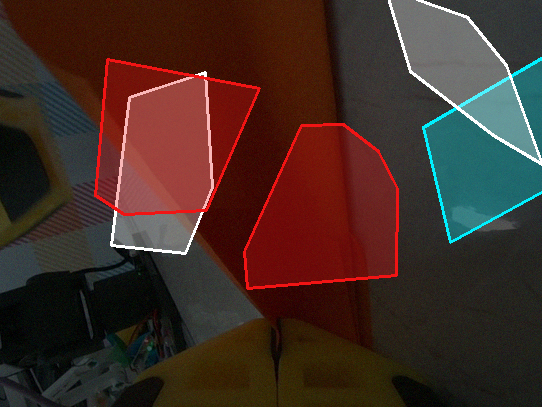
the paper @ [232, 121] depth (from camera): 7.0 centimeters
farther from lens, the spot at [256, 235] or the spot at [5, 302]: the spot at [5, 302]
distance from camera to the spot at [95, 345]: 36.2 centimeters
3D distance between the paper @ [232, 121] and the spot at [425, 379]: 5.9 centimeters
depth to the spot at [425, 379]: 6.2 centimeters
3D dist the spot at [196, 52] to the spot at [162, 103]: 1.2 centimeters
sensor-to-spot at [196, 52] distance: 6.6 centimeters
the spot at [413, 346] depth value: 6.3 centimeters
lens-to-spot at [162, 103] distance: 6.5 centimeters
